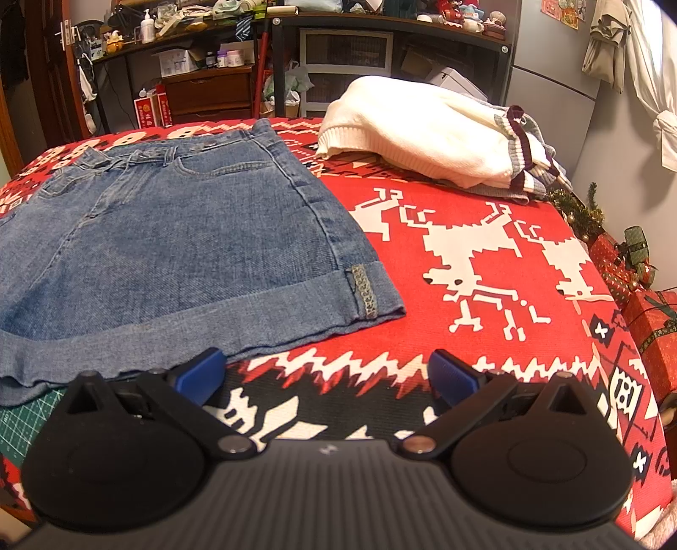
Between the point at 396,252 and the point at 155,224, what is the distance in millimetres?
192

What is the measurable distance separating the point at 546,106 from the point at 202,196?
4.785ft

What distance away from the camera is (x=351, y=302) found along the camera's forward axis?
17.5cm

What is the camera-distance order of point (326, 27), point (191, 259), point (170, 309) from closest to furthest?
point (170, 309)
point (191, 259)
point (326, 27)

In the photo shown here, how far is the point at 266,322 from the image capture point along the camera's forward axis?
0.543 feet

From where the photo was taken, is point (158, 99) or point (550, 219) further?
point (158, 99)

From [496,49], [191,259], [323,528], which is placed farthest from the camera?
[496,49]

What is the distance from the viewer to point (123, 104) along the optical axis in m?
1.61

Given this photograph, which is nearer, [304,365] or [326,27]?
[304,365]

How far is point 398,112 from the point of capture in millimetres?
296

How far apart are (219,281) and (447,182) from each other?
242mm

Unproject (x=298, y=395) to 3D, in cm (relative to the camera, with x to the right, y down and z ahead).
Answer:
(-1.3, 5.8, 14.4)

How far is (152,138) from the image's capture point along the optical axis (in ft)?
1.43

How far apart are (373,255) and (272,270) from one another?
65 millimetres

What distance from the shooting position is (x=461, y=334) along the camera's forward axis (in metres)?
0.17

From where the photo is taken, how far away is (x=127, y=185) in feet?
0.91

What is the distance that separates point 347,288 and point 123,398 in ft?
0.44

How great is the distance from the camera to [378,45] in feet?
4.02

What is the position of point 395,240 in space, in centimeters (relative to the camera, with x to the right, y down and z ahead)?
(5.2, -2.6, 23.0)

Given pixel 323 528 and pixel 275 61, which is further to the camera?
pixel 275 61

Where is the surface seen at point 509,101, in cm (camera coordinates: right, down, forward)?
(77.4, -73.8, 101.1)

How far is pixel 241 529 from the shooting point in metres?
0.03

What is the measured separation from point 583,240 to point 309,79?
4.916ft
